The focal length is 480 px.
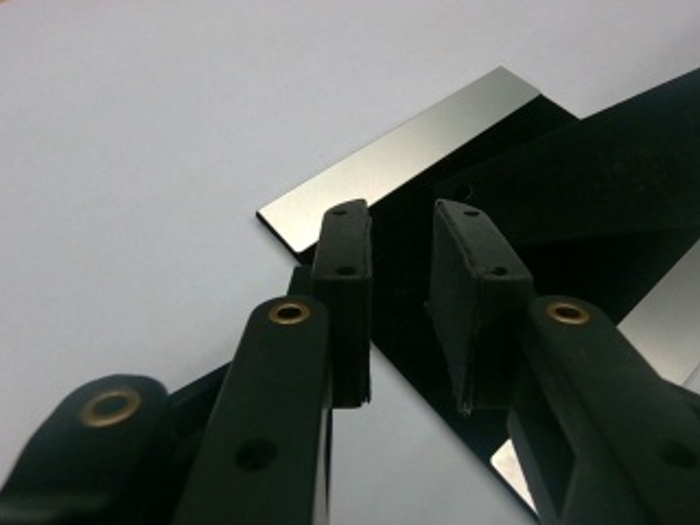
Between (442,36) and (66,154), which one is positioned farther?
(442,36)

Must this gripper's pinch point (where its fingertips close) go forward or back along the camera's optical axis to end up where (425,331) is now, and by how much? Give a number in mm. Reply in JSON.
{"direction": "forward", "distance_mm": 68}

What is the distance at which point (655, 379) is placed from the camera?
6.1 cm

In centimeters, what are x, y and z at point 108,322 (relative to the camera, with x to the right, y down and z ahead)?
(-9.0, 2.2, 18.0)

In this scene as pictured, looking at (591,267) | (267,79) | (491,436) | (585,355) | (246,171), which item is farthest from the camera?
(267,79)

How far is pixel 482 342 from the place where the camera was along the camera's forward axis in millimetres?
85

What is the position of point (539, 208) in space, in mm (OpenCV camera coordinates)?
(69, -19, 169)

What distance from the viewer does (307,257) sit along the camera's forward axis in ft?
0.639

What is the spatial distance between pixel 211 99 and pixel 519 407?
0.223 meters

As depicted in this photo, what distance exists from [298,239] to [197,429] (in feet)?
0.436

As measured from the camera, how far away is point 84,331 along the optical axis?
0.178 metres

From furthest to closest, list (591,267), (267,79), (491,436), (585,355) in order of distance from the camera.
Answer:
1. (267,79)
2. (591,267)
3. (491,436)
4. (585,355)

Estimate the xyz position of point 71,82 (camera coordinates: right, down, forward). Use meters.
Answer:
(-0.146, -0.095, 0.254)

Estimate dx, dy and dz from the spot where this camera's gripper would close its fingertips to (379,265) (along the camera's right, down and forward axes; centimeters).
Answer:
(0.3, 0.6, 8.3)

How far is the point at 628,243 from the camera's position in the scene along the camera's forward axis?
0.656 feet

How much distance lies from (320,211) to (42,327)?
0.375 feet

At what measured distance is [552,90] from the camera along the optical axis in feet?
0.839

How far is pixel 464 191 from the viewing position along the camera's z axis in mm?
191

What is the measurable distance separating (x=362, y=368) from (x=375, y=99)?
19.2 centimetres

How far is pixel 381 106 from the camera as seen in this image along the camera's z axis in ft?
0.809

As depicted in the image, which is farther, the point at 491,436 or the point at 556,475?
the point at 491,436

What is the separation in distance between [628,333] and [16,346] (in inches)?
8.96

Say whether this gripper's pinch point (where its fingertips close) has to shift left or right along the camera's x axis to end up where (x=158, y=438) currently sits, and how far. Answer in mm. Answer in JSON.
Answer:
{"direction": "left", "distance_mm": 33}

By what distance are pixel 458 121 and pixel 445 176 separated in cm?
4.1

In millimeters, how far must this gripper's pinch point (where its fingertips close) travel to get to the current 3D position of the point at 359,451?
82

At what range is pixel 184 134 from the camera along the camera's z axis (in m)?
0.234

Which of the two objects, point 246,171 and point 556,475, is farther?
point 246,171
